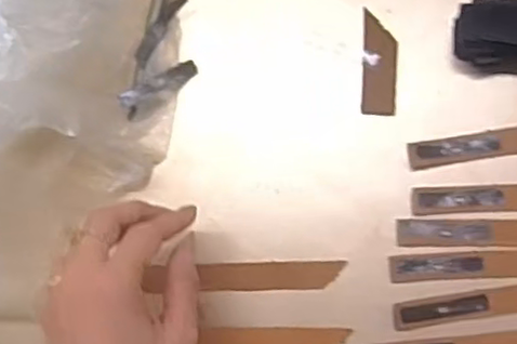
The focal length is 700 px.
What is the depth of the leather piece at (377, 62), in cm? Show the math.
Endpoints: (371, 12), (368, 115)
Physical size: about 6.7 cm
Size in the image = sqrt((371 - 368)^2 + (115 - 12)^2) = 103 px
Distance from the camera = focal length * physical size / size in the image = 700 * 6.7 / 103 = 45.5 cm
